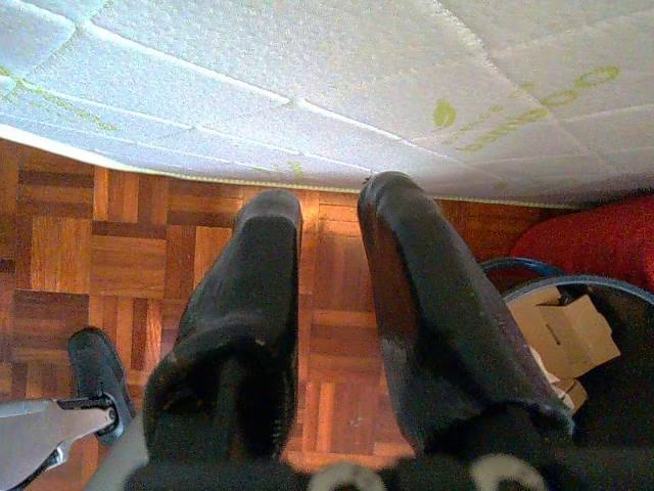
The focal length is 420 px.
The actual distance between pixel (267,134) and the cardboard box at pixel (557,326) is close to 398 mm.
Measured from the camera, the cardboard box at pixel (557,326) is 481 mm away.
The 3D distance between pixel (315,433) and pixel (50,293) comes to 508 mm.
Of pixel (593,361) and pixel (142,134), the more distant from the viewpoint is pixel (593,361).
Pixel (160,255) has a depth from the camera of 687 mm.
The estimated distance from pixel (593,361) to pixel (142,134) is 533 mm.
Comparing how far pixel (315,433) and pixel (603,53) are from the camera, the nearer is pixel (603,53).
